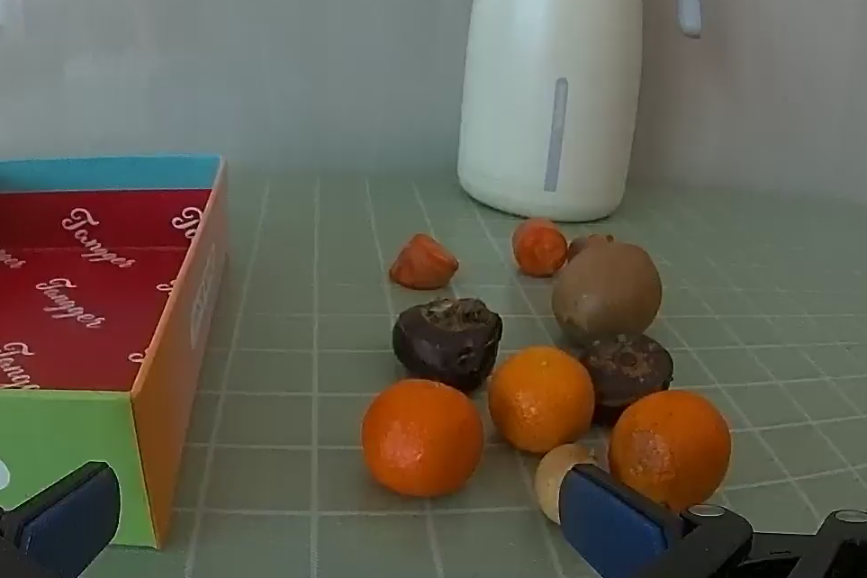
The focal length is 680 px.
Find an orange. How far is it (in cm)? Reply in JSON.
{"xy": [419, 426], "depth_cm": 20.2}
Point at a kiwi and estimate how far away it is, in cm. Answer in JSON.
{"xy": [609, 284], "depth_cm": 28.4}
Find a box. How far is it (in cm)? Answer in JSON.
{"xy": [14, 329], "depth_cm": 29.5}
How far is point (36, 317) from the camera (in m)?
0.31
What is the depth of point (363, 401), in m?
0.26
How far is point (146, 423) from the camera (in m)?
0.17
